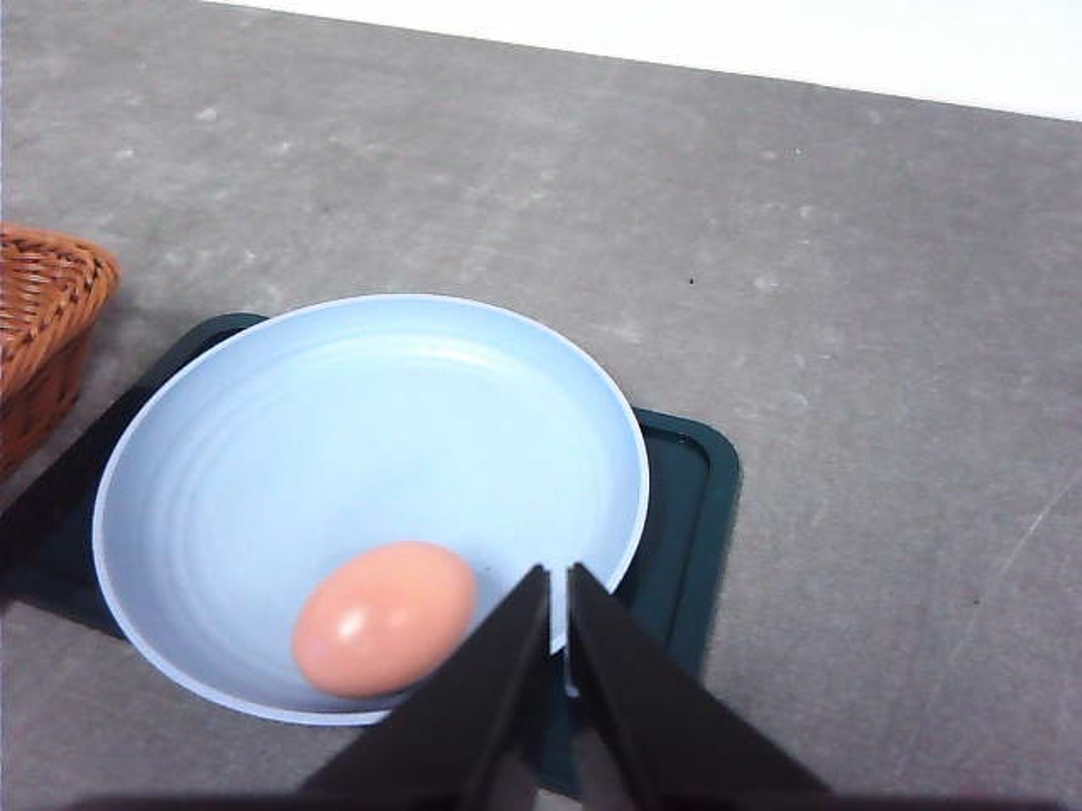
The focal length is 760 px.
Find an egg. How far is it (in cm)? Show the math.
Location: (389, 615)
Endpoints: (297, 663), (472, 576)
Apparent size = sqrt((472 - 297)^2 + (663 - 576)^2) = 195 px
Actual size ≈ 5.8 cm
Distance from the camera = focal length * actual size / apparent size = 760 * 5.8 / 195 = 22.6 cm
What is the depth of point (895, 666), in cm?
27.3
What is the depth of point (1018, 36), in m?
0.555
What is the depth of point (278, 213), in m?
0.470
